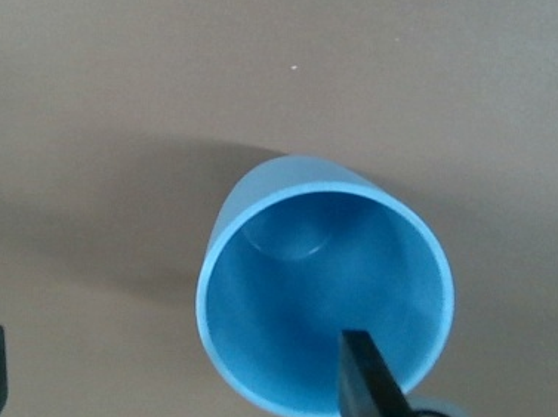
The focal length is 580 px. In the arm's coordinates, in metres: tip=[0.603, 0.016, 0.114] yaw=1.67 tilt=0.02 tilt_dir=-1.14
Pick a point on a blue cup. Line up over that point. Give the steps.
Blue cup: at (318, 255)
Spot straight below the gripper: (196, 228)
Gap right in the image ≈ 0.059 m
Gap up in the image ≈ -0.012 m
Image right, in the arm's axes = (cos(yaw), sin(yaw)) = (cos(1.67), sin(1.67)) = (-0.099, 0.995)
Image up, in the arm's axes = (-sin(yaw), cos(yaw)) = (-0.995, -0.099)
Move = gap right × image right + gap up × image up = 0.059 × (-0.099, 0.995) + (-0.012) × (-0.995, -0.099) = (0.006, 0.060) m
Target = tip + move = (0.603, 0.016) + (0.006, 0.060) = (0.609, 0.076) m
Length of the move = √(0.006² + 0.060²) = 0.060 m
Already lined up (within 0.02 m)? 0.060 ≥ 0.02, so no
